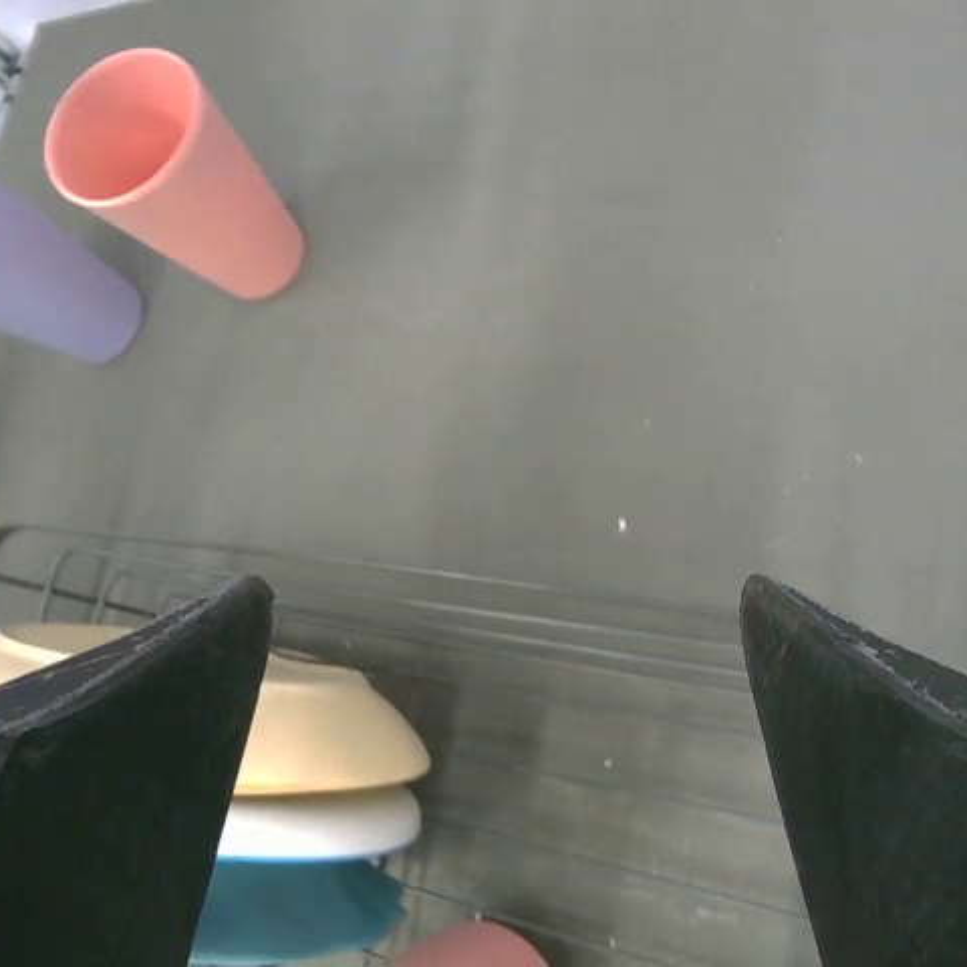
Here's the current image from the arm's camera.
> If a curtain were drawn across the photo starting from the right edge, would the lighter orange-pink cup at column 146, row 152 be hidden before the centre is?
no
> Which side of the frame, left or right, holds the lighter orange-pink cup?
left
